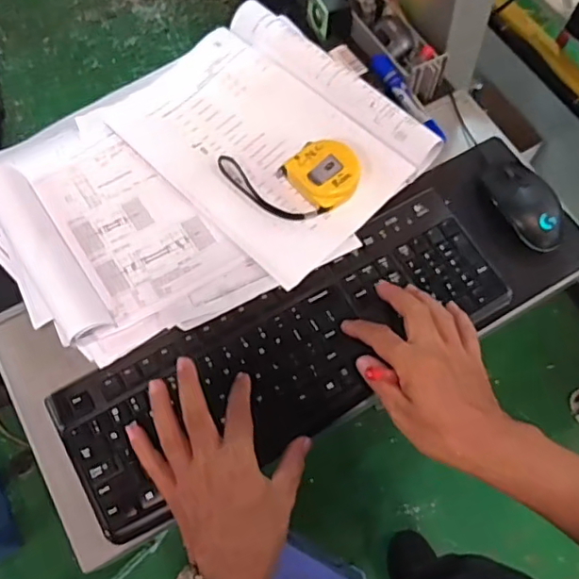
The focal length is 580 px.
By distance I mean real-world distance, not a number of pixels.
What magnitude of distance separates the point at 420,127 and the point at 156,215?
0.981 ft

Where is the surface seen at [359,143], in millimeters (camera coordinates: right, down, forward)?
(77, -160, 637)

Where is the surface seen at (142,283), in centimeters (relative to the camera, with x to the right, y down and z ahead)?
(-14.6, -0.6, 57.7)

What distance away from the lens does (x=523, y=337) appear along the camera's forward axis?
1.738 metres

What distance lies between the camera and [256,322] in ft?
1.859

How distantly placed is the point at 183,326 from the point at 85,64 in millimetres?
2066

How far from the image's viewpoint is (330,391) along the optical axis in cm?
54.5

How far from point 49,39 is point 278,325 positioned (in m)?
2.293

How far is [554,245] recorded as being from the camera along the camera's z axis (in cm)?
61.4

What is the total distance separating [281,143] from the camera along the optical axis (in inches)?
25.53

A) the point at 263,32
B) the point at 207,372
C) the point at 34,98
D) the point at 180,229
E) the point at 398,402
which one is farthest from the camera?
the point at 34,98

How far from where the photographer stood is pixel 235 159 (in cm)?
63.2

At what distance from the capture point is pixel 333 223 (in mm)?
605

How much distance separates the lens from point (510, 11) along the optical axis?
139.4cm

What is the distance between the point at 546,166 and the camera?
1.580 meters

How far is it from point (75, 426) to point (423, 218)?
404 mm

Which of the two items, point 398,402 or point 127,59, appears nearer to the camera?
point 398,402

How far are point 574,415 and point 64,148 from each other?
1.527 metres

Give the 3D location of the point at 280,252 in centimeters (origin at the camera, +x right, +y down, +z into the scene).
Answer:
(-0.9, -3.8, 58.9)

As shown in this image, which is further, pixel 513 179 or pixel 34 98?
pixel 34 98

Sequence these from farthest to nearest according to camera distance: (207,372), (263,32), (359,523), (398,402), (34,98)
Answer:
(34,98), (359,523), (263,32), (207,372), (398,402)

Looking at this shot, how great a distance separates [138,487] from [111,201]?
0.297 meters

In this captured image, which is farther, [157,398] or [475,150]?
[475,150]
